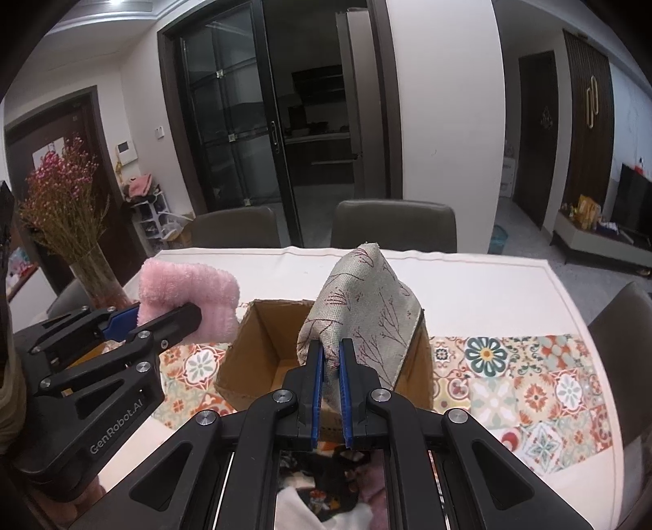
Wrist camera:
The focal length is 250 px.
point-to-point distance the surface at <507, 221>–the surface at <421, 112> (centimetres): 202.1
spatial distance the surface at <241, 153> to the surface at <328, 200> (centimetres): 160.7
the surface at <393, 88> depth (centimetres): 98.2
the surface at <241, 153> depth estimate (centimetres): 153.4
estimated depth of the surface at <421, 112> (centimetres): 103.0
the surface at <175, 425> camera distance (centimetres): 33.9
